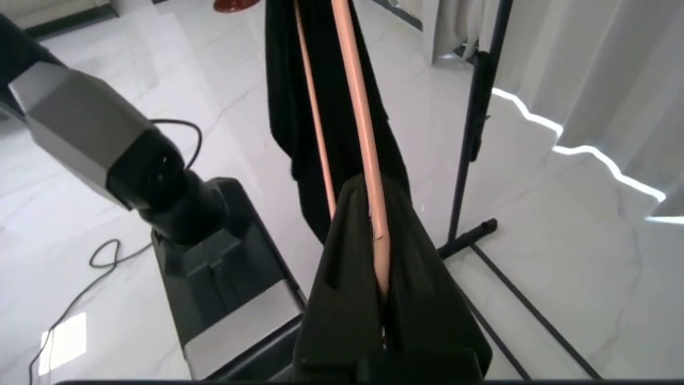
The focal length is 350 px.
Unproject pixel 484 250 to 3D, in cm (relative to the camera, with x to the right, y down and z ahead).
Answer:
(50.8, 20.5, 120.2)

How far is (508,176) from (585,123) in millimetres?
348

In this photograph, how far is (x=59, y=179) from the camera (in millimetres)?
1723

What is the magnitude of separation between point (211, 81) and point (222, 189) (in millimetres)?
1780

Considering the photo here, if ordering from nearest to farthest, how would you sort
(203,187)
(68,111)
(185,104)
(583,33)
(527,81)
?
(68,111), (203,187), (583,33), (527,81), (185,104)

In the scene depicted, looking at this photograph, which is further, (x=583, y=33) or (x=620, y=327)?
(x=583, y=33)

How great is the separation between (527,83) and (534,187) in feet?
1.663

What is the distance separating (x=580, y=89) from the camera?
4.070 ft

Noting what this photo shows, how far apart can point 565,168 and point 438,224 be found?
0.565 metres

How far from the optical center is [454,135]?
1.531 metres

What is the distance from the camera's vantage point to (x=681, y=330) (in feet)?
3.156

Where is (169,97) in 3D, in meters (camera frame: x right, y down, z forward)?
(-0.999, -0.554, 2.015)

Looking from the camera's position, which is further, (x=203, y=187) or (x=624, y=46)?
(x=624, y=46)

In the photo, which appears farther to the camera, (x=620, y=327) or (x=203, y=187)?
(x=620, y=327)

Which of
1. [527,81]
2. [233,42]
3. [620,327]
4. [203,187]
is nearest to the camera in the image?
[203,187]

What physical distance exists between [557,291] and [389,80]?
1.255 m

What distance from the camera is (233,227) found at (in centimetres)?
46.9

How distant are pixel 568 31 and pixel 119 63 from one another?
103.53 inches

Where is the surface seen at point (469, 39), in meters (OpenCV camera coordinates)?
(0.653, -0.767, 1.717)

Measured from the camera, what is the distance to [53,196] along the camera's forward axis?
65.09 inches

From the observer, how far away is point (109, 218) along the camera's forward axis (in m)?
1.492

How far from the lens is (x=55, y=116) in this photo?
292 millimetres

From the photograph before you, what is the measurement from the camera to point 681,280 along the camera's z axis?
3.403 ft
